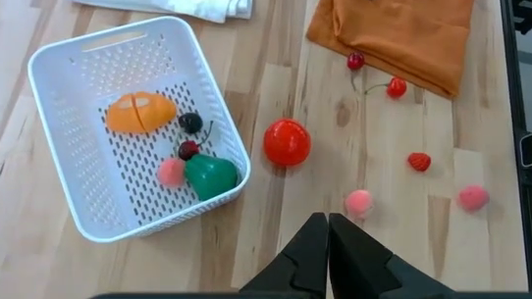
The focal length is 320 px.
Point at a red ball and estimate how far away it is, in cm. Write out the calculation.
Position in the image: (287, 136)
Edge pixels: (263, 142), (310, 142)
Size in the image = 310 − 263 = 47 px
Physical size ≈ 5.3 cm
Distance = focal length × physical size / size in the image = 320 × 5.3 / 47 = 36.1 cm
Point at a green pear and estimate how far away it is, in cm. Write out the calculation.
Position in the image: (210, 172)
Edge pixels: (191, 183), (231, 162)
Size in the image = √((231 − 191)² + (183 − 162)²) = 45 px
Physical size ≈ 4.6 cm
Distance = focal length × physical size / size in the image = 320 × 4.6 / 45 = 32.7 cm
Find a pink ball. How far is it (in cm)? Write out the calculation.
Position in the image: (474, 195)
Edge pixels: (463, 207), (483, 187)
Size in the image = √((483 − 463)² + (207 − 187)²) = 28 px
Physical size ≈ 3.4 cm
Distance = focal length × physical size / size in the image = 320 × 3.4 / 28 = 38.9 cm
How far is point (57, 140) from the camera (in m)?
0.27
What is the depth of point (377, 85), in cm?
43.5
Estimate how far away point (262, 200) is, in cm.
36.8
